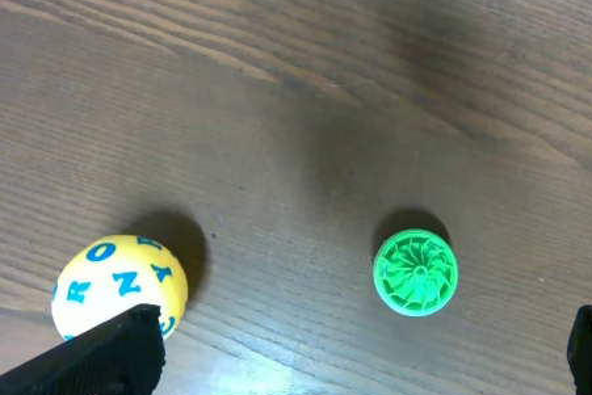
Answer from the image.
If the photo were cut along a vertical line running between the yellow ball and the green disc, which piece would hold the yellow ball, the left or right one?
left
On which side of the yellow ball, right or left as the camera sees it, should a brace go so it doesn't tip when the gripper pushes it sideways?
left
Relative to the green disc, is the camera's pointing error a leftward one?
yes
